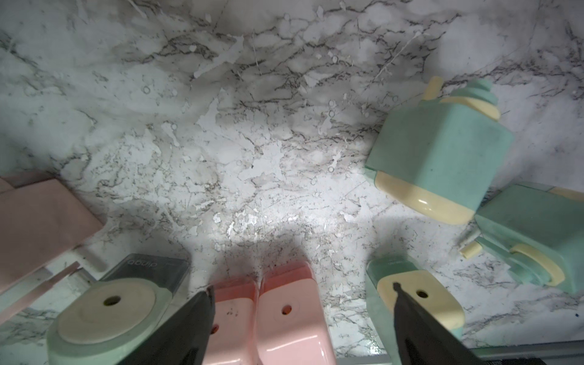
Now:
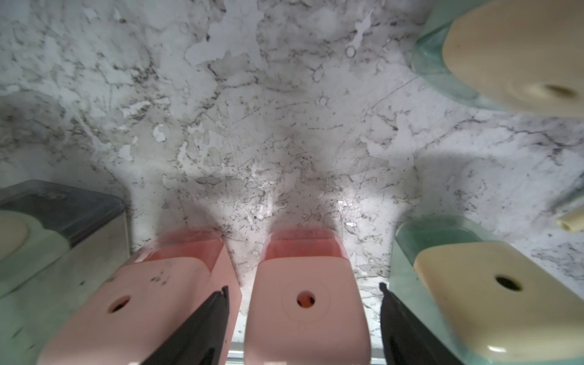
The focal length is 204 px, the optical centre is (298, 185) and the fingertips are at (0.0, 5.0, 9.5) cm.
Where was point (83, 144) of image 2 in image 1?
[166, 228]
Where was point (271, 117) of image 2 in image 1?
[287, 204]
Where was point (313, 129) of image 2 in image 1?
[311, 209]
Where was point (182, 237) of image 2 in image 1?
[225, 283]
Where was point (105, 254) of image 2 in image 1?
[181, 300]
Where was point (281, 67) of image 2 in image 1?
[293, 178]
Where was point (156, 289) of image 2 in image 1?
[232, 319]
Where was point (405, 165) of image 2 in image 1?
[367, 225]
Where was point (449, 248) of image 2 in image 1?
[395, 276]
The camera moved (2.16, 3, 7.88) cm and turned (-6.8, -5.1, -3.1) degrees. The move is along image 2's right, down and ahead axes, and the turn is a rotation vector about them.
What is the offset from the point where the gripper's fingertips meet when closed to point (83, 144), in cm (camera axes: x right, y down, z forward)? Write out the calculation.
Match in image 1: (166, 228)
Lens distortion: small
With the camera's turn undone = (166, 228) rotated by (6.8, 5.1, 3.1) degrees = (191, 195)
Shift in x = 191 − 83 = 108 px
Pixels from centre = 191 − 298 = -107 px
Depth = (focal length × move right − pixels from centre × move ahead) ÷ shift = (204 × 2.16 − (-107) × 7.88) ÷ 108 = (440.64 − (-843.16)) ÷ 108 = 1283.8 ÷ 108 = 11.9 cm
Right of the camera = (x − centre x) × depth ÷ focal length = (83 − 298) × 11.9 ÷ 204 = -12.5 cm
Down from the camera = (y − centre y) × depth ÷ focal length = (144 − 185) × 11.9 ÷ 204 = -2.4 cm
From the fingertips = (right, down, depth) − fingertips = (-12.5, -2.4, 11.9) − (0.0, 5.0, 9.5) = (-12.5, -7.4, 2.4) cm
Between the fingers? no
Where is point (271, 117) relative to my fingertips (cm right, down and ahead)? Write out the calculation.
Match in image 1: (287, 204)
Lens distortion: small, but non-square pixels can throw off triangulation
Depth by eye ≈ 11.5 cm
Right of the camera ≈ -1.5 cm
Down from the camera ≈ -3.6 cm
From the fingertips = (right, down, depth) − fingertips = (-1.5, -3.6, 11.5) − (0.0, 5.0, 9.5) = (-1.5, -8.6, 2.0) cm
Between the fingers? no
